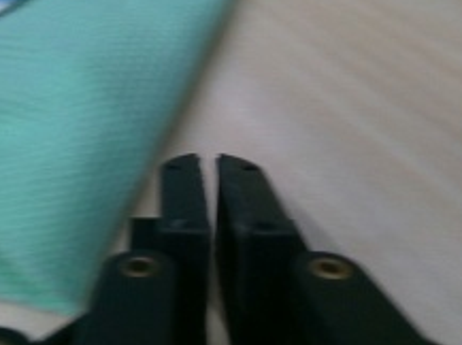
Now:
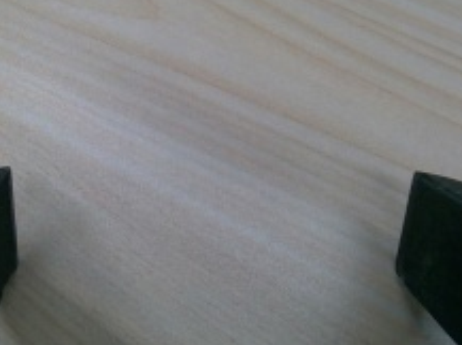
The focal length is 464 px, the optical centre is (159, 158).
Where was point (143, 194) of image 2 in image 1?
out of view
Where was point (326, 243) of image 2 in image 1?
out of view
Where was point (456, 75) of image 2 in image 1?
out of view
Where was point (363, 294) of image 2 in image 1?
out of view
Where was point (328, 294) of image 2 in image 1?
out of view
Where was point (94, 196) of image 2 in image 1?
out of view
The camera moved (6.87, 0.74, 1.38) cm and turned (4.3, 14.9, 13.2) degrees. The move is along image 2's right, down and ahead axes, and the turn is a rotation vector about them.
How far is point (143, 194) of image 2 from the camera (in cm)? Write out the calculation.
Same point in image 1: out of view, so can't triangulate
Depth by eye ≈ 11.0 cm
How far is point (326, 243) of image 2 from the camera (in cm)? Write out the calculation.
Same point in image 1: out of view, so can't triangulate
Depth by eye ≈ 10.4 cm
